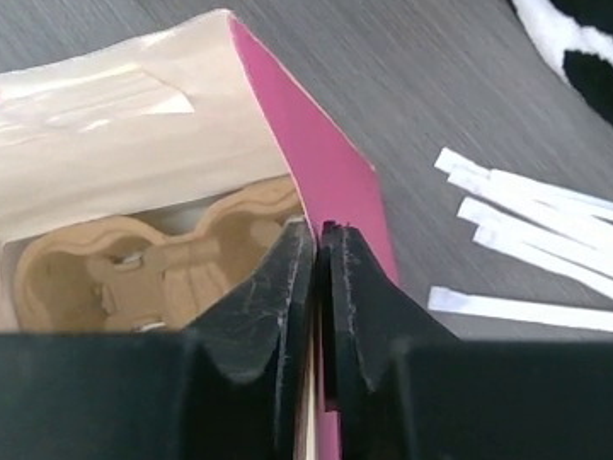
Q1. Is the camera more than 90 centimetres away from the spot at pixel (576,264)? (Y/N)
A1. N

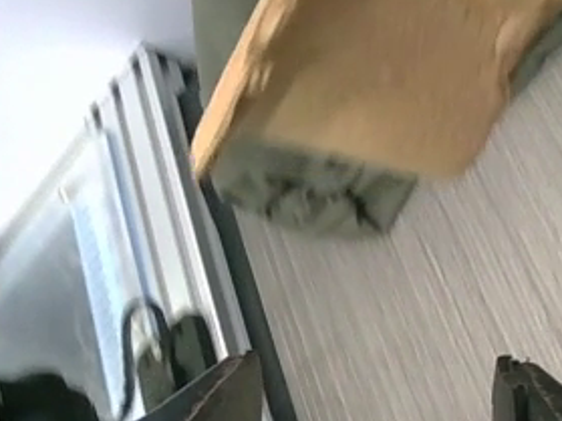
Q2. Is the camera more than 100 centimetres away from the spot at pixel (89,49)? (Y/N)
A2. N

